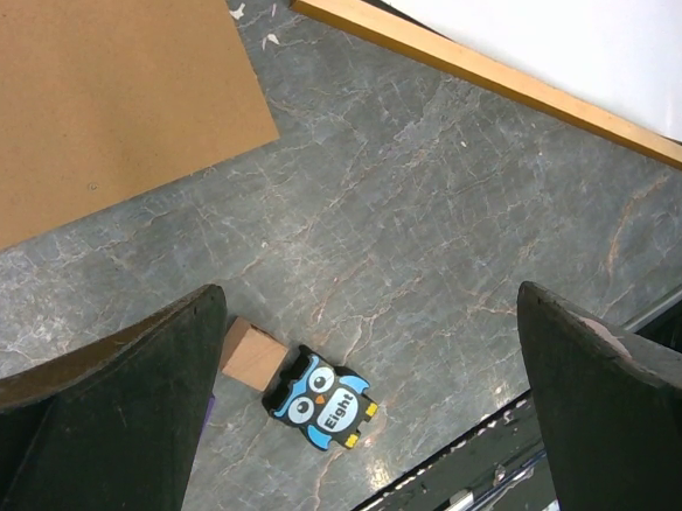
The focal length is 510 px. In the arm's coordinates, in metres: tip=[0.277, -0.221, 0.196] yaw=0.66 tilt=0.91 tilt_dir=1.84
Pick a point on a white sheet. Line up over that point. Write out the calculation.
White sheet: at (631, 26)
Where the gripper would land: (240, 246)
Error right in the picture: about 0.347 m
Error up in the picture: about 0.184 m
Picture right, in the arm's axes = (cos(yaw), sin(yaw)) = (cos(0.66), sin(0.66)) = (0.790, 0.613)
Picture up, in the arm's axes = (-sin(yaw), cos(yaw)) = (-0.613, 0.790)
Move = error right * picture right + error up * picture up = 0.347 * (0.790, 0.613) + 0.184 * (-0.613, 0.790) = (0.161, 0.358) m
Target = tip + move = (0.277, -0.221) + (0.161, 0.358) = (0.438, 0.137) m
Length of the move = sqrt(0.161^2 + 0.358^2) = 0.393 m
Lined up already (within 0.02 m)? 0.393 >= 0.02, so no
